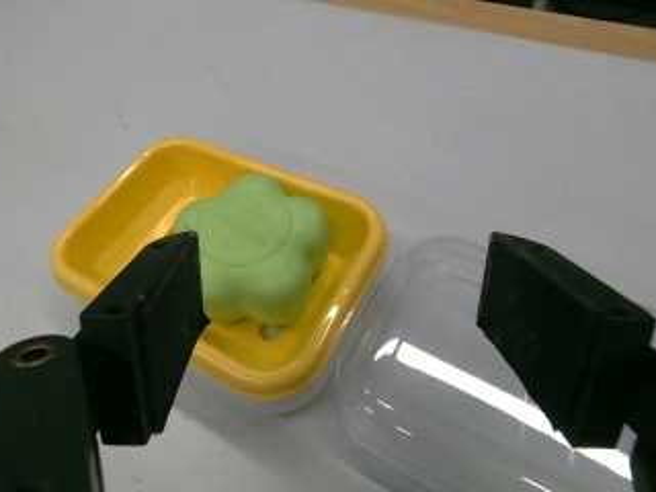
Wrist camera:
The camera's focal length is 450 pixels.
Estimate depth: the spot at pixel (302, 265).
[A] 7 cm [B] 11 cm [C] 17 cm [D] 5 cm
C
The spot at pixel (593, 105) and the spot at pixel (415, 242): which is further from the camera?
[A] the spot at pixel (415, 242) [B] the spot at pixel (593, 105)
B
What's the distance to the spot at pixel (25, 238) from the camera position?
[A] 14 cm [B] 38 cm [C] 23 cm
C
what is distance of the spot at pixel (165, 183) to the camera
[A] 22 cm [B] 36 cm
A
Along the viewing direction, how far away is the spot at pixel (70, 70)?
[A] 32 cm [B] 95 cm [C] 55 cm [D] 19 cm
A
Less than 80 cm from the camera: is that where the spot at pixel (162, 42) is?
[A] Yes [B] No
A
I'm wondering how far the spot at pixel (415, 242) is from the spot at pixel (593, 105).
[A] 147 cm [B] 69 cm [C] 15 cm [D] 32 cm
C
